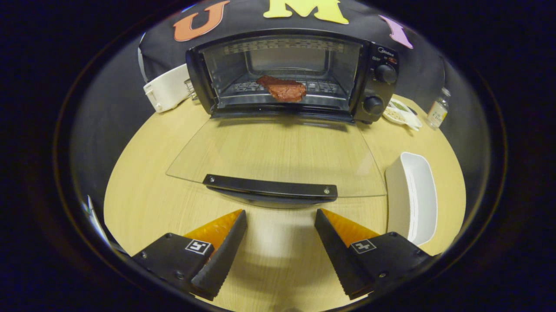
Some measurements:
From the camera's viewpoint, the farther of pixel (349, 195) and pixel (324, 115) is pixel (324, 115).
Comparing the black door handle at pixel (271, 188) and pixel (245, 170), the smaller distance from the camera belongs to the black door handle at pixel (271, 188).
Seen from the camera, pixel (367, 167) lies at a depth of 0.181 meters.
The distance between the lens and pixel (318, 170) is 0.183 meters.
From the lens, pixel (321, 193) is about 0.120 meters away.
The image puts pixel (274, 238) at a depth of 0.127 meters.
